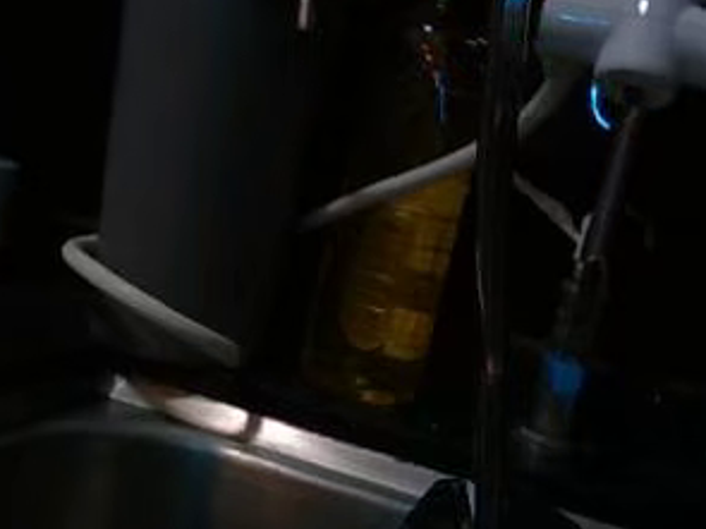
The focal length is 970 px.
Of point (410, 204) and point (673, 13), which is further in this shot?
point (410, 204)

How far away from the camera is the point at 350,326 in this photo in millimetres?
593

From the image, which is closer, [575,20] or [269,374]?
[575,20]

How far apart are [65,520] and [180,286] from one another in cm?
14.2

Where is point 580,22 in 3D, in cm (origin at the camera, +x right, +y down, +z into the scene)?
(8.6, -9.1, 37.1)

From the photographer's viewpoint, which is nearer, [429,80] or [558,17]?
[558,17]

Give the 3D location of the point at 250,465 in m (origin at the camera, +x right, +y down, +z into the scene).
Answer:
(-0.056, 0.108, 0.513)

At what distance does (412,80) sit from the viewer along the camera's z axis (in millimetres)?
567

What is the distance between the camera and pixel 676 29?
0.353m

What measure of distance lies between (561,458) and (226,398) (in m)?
0.193

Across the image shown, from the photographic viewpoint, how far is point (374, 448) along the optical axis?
0.520m

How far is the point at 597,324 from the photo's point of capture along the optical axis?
486mm

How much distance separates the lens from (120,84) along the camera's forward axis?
21.87 inches

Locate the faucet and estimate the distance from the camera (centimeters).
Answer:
(633, 27), 35.7 centimeters

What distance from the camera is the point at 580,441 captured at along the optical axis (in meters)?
0.531

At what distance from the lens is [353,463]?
0.511 meters

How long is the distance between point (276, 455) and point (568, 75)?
24.9 cm

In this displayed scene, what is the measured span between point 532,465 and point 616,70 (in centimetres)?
23.2
